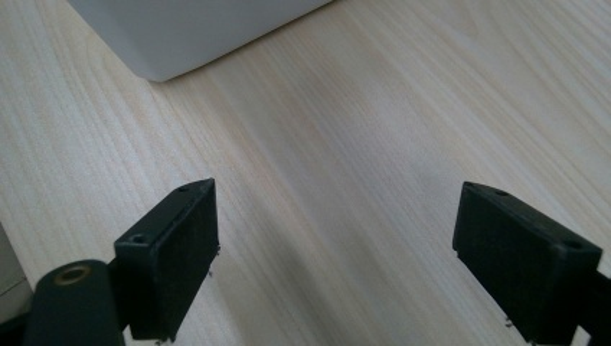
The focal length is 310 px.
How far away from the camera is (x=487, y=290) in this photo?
8.5 cm

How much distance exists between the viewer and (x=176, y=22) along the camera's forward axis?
118 millimetres

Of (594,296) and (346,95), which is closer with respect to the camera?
(594,296)

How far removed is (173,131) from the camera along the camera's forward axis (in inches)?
5.69

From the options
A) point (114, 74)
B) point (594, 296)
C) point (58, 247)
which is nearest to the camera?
point (594, 296)

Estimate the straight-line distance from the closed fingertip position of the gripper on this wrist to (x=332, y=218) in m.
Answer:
0.029

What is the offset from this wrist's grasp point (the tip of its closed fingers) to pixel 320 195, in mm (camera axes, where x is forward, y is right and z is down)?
(28, -2, 1)

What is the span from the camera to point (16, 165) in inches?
5.38

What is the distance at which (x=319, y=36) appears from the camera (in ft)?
0.532

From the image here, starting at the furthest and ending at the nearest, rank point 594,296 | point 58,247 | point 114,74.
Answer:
point 114,74 → point 58,247 → point 594,296

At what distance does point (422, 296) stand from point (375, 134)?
75 mm

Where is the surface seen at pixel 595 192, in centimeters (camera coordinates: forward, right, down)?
(14.8, 13.9, 0.9)

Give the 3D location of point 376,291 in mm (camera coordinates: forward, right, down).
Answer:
(131, 31, 50)

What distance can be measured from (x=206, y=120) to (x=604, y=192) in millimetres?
192

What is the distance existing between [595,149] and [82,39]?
0.261m

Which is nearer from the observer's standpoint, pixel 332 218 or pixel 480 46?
pixel 332 218

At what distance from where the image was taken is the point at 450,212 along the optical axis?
5.58 inches

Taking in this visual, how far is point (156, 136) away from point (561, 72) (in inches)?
8.21

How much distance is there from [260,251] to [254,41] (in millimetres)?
104

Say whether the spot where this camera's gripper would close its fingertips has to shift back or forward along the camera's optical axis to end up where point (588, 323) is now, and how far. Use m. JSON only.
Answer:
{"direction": "back", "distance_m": 0.048}

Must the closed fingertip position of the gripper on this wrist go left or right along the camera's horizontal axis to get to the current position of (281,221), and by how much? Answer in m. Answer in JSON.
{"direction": "left", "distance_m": 0.019}

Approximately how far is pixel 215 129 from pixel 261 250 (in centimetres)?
6.0

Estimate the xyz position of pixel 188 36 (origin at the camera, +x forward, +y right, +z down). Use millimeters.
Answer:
(127, -47, -56)

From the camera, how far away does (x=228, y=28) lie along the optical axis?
0.445 feet

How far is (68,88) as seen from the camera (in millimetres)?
147

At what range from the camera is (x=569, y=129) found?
156 mm

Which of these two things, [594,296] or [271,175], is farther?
[271,175]
